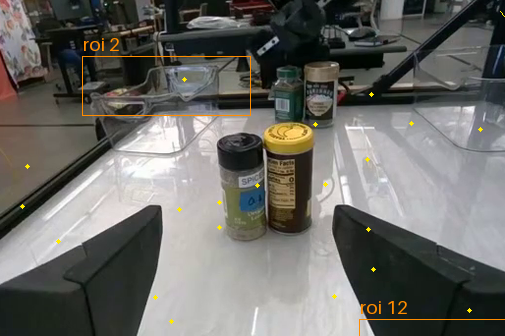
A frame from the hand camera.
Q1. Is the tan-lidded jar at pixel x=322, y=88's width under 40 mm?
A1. No

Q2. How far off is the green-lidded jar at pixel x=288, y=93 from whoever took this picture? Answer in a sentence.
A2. The range from the camera to the green-lidded jar at pixel x=288, y=93 is 596 mm.

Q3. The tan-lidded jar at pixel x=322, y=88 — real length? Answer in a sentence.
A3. Along its longest axis, the tan-lidded jar at pixel x=322, y=88 measures 117 mm.

